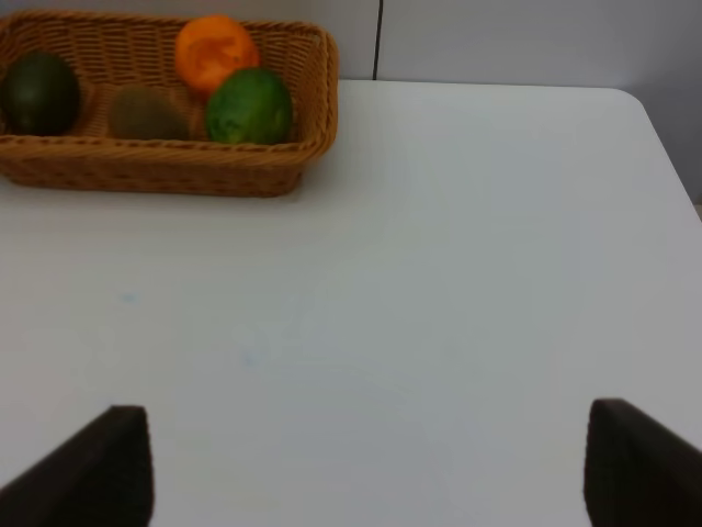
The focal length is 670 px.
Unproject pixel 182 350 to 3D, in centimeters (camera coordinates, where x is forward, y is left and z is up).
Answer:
(44.1, 11.3, -5.6)

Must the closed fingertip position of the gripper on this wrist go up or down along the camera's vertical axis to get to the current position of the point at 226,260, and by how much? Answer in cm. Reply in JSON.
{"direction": "up", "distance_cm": 3.3}

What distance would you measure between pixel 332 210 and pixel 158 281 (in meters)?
0.15

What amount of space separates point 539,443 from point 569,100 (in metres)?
0.38

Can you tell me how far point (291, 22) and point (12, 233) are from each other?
304 mm

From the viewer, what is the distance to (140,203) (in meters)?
0.53

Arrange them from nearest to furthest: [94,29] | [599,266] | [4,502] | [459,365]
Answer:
[4,502] → [459,365] → [599,266] → [94,29]

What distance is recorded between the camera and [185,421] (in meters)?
0.41

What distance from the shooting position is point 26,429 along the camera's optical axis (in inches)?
15.72

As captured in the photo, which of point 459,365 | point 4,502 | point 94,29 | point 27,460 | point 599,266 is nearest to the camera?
point 4,502

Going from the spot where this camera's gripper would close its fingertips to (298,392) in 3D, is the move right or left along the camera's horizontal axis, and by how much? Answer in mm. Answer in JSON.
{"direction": "left", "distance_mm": 38}

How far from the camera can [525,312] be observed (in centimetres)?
47.8

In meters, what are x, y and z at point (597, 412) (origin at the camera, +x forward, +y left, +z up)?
(0.115, -0.042, -0.025)

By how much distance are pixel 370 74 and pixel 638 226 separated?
0.29 m

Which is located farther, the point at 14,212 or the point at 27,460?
the point at 14,212

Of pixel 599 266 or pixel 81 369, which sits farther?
pixel 599 266

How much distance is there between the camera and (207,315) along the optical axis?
0.46 m

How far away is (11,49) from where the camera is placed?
58.2 cm

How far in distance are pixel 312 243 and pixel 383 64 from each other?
239 mm

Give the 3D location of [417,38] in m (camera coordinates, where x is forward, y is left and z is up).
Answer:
(0.638, -0.060, 0.215)

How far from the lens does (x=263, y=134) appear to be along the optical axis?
522mm

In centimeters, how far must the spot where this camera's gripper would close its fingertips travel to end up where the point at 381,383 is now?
31.6

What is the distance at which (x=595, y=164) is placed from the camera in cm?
59.6

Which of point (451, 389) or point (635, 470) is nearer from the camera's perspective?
point (635, 470)

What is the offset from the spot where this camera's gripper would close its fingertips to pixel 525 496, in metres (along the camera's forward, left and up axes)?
(0.266, -0.096, -0.103)

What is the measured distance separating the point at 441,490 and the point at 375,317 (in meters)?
0.13

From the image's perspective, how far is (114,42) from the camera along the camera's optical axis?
2.005ft
